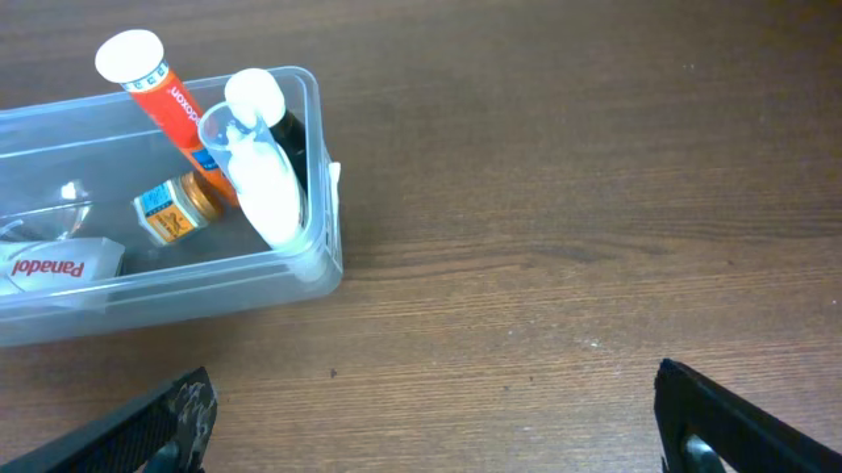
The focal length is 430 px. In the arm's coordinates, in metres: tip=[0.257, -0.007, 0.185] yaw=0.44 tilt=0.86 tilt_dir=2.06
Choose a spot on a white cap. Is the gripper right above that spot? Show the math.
White cap: pixel (129, 54)
Spot straight below the gripper: (437, 418)
Gap right in the image ≈ -0.160 m
Gap up in the image ≈ 0.175 m
Image right, in the arm's axes = (cos(yaw), sin(yaw)) = (cos(0.44), sin(0.44)) = (0.905, 0.426)
Image up, in the arm's axes = (-sin(yaw), cos(yaw)) = (-0.426, 0.905)
Move = gap right × image right + gap up × image up = -0.160 × (0.905, 0.426) + 0.175 × (-0.426, 0.905) = (-0.219, 0.090) m
Goal = tip + move = (0.257, -0.007) + (-0.219, 0.090) = (0.038, 0.083) m
Length of the move = √((-0.219)² + 0.090²) = 0.237 m
Lined up (within 0.02 m)? 0.237 ≥ 0.02, so no
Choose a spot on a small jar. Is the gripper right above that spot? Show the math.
Small jar: pixel (179, 205)
Spot straight below the gripper: (437, 418)
Gap right in the image ≈ -0.179 m
Gap up in the image ≈ 0.135 m
Image right, in the arm's axes = (cos(yaw), sin(yaw)) = (cos(0.44), sin(0.44)) = (0.905, 0.426)
Image up, in the arm's axes = (-sin(yaw), cos(yaw)) = (-0.426, 0.905)
Move = gap right × image right + gap up × image up = -0.179 × (0.905, 0.426) + 0.135 × (-0.426, 0.905) = (-0.220, 0.046) m
Goal = tip + move = (0.257, -0.007) + (-0.220, 0.046) = (0.037, 0.039) m
Length of the move = √((-0.220)² + 0.046²) = 0.225 m
Lined up (within 0.02 m)? 0.225 ≥ 0.02, so no
